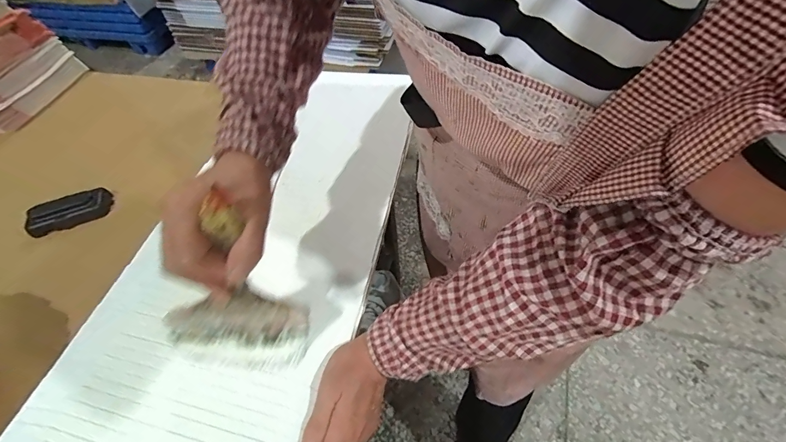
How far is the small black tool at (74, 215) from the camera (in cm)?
53.9
